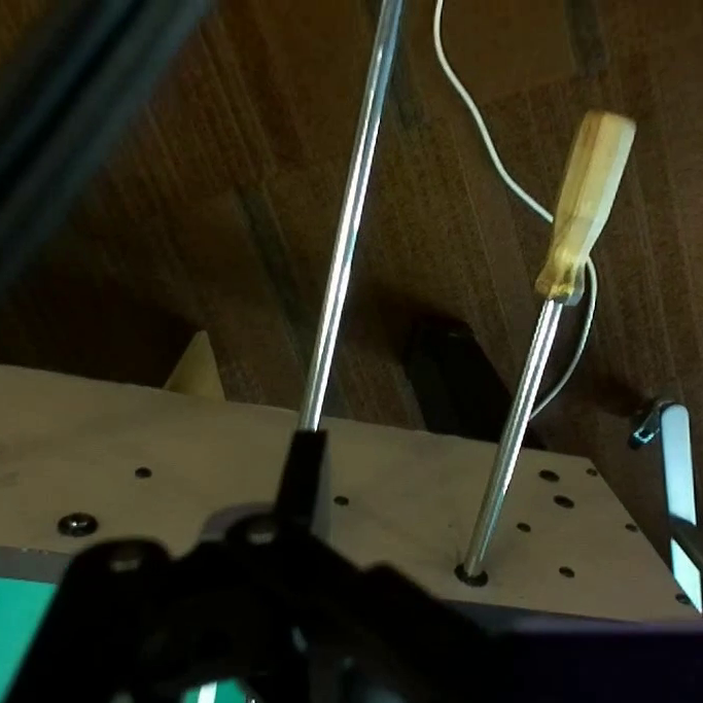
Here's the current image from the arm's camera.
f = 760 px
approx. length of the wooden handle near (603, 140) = 12.0 cm
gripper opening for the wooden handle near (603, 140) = 3.3 cm
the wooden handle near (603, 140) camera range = 47.1 cm
